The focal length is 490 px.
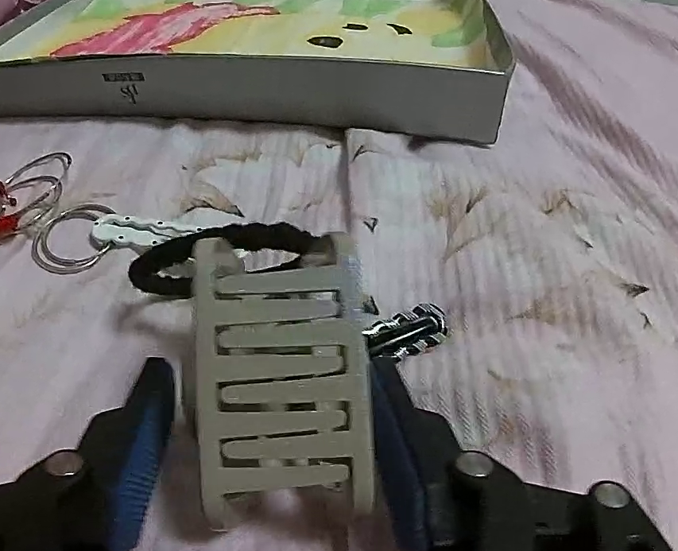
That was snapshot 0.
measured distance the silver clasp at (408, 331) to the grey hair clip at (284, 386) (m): 0.058
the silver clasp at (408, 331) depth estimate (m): 0.137
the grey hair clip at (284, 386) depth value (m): 0.087
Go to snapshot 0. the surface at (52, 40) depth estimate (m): 0.317
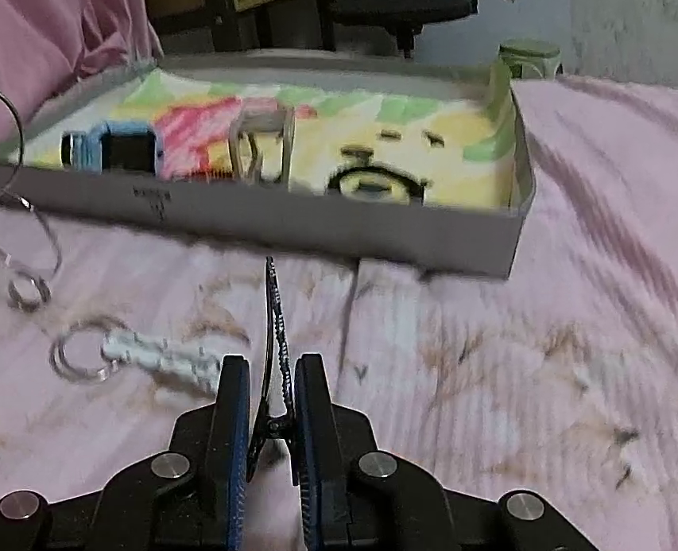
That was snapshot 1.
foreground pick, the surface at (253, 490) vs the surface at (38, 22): surface at (253, 490)
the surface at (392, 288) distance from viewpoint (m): 0.195
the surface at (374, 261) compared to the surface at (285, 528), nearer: surface at (285, 528)
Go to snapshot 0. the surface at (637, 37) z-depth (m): 0.346
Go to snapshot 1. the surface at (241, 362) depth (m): 0.110
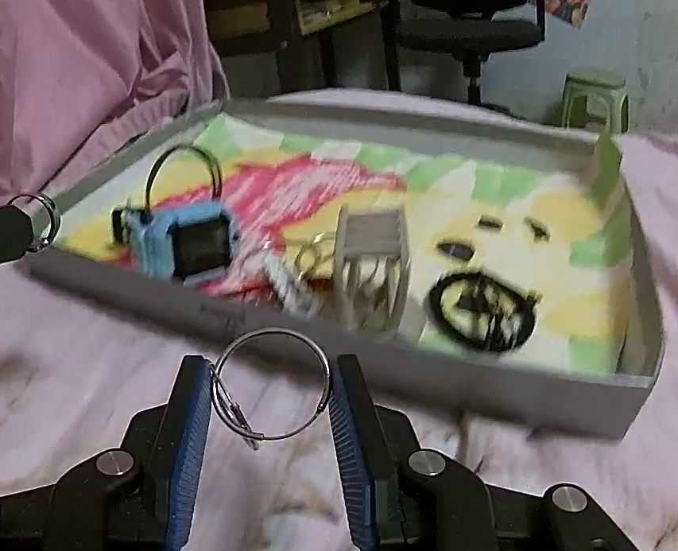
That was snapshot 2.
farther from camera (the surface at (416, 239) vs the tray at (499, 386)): surface at (416, 239)
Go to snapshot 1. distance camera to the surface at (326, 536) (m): 0.068
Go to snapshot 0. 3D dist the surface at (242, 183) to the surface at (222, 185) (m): 0.008
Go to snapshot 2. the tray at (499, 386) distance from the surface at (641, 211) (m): 0.227
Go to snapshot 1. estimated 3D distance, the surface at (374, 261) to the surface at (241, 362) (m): 0.121
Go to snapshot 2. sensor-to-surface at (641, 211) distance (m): 0.306
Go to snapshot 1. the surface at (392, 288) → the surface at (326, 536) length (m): 0.134
